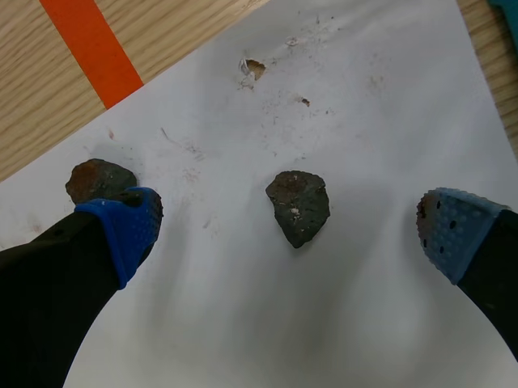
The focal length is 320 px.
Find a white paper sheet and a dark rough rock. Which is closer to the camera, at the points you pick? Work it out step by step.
White paper sheet: pixel (227, 307), depth ≈ 15.1 cm
Dark rough rock: pixel (297, 194), depth ≈ 12.0 cm
Depths: 12.0 < 15.1
Answer: dark rough rock
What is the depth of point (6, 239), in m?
0.153
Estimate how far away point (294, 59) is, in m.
0.120
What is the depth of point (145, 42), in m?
0.126
